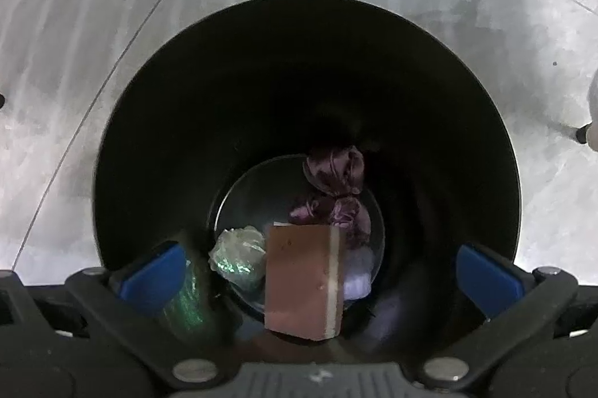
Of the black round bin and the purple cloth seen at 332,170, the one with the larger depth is the purple cloth.
